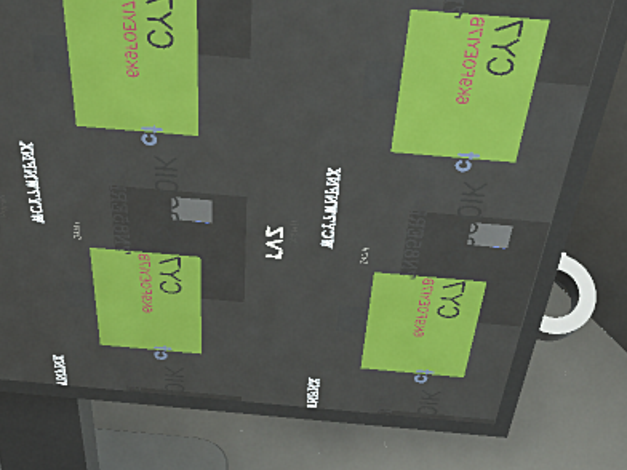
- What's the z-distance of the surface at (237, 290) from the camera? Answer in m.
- I'd estimate 0.507 meters.
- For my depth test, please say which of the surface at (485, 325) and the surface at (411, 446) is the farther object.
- The surface at (411, 446).
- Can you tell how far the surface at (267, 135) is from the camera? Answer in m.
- Its depth is about 0.447 meters.
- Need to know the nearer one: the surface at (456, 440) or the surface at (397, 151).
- The surface at (397, 151) is the nearer one.
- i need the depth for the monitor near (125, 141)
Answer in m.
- Estimated at 0.453 meters.
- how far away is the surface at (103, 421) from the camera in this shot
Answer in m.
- 0.740 meters, roughly.
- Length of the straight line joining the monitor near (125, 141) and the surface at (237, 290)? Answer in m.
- Close to 0.099 meters.
